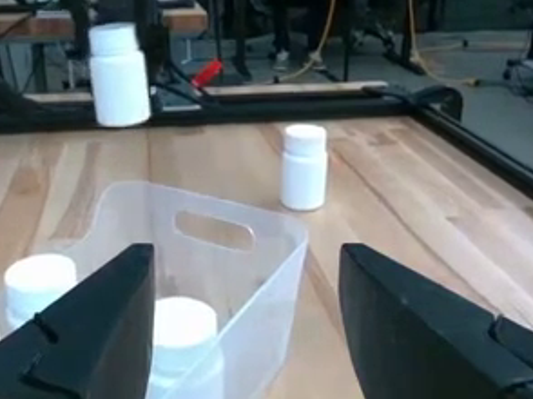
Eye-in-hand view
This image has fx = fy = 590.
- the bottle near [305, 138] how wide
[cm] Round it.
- 4cm
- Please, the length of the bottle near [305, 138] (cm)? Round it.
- 7cm
